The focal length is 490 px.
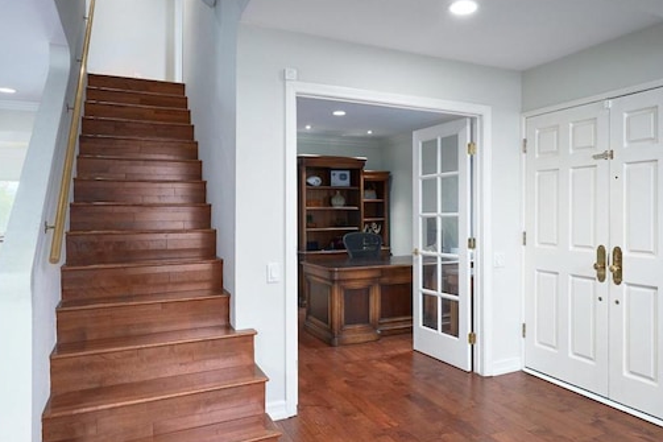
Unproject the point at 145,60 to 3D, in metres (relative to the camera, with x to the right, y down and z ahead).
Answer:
(-2.36, -2.05, 6.45)

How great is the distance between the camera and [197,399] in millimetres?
2585

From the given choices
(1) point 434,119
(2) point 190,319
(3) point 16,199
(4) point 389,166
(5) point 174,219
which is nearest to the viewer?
(3) point 16,199

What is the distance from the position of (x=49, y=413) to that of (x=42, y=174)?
1.13 meters

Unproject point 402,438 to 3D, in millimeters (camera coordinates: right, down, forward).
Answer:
(416, 1265, 2777)

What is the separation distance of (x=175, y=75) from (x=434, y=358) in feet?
13.9

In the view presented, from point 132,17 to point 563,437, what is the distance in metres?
6.52

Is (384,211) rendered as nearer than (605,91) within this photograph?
No

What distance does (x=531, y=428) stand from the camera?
9.42 feet

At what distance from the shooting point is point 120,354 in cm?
266

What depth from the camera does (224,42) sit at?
3.25 m

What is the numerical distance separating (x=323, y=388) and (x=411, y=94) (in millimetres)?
2281

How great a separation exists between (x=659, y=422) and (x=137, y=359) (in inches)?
123

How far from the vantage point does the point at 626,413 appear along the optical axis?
3.02m

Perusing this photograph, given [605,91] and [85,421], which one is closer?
[85,421]

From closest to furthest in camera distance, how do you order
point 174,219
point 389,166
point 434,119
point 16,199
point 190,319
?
point 16,199, point 190,319, point 174,219, point 434,119, point 389,166

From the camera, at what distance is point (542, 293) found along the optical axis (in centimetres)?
372

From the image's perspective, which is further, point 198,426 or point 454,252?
point 454,252

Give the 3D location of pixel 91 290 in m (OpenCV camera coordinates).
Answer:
(-1.48, 0.44, 3.13)

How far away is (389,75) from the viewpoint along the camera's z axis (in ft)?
11.4

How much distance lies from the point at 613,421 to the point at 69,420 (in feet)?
10.1

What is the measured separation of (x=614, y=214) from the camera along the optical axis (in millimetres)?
3126

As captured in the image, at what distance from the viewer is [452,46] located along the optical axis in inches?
133
